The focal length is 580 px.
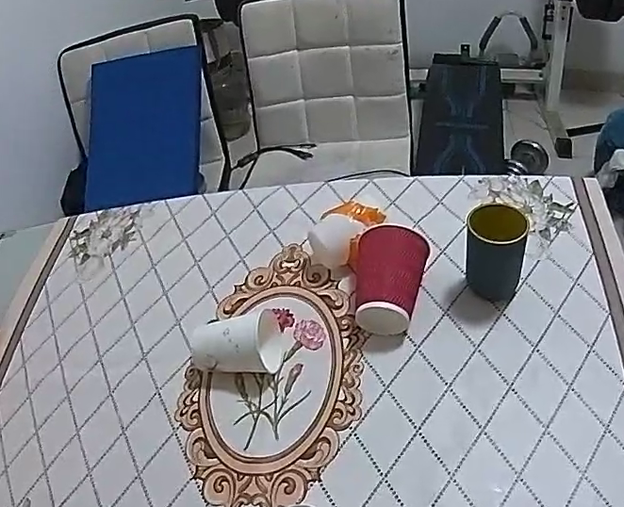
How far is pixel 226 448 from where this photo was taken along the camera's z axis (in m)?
0.61

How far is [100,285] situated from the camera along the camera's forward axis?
0.86 metres

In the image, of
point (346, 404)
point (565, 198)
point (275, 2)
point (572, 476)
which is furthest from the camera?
point (275, 2)

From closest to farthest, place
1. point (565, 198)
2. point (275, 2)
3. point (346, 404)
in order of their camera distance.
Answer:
point (346, 404) → point (565, 198) → point (275, 2)

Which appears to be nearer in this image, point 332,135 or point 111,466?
point 111,466

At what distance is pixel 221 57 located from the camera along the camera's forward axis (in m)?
2.43

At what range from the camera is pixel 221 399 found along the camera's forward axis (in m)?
0.66

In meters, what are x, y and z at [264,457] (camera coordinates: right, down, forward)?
(-0.055, 0.215, 0.598)

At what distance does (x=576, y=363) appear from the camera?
0.62 meters

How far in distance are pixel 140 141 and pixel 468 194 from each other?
909 millimetres

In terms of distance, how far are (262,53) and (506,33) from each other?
4.664ft

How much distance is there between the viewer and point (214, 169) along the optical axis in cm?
158.8

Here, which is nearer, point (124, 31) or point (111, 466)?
point (111, 466)

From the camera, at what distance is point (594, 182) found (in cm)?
85.9

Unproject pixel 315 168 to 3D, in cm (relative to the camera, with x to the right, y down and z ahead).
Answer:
(0.4, -22.4, 152.3)

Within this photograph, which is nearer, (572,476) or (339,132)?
(572,476)

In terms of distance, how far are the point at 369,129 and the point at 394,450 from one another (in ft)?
3.70

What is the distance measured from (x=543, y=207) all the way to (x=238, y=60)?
1.90 meters

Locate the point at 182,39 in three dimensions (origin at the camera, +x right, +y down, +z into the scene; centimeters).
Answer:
(-35.2, -57.8, 145.2)

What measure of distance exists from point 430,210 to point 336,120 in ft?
2.57

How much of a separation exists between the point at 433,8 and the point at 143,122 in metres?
1.51

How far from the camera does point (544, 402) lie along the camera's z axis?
1.931 ft

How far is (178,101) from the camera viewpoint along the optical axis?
1.44 meters
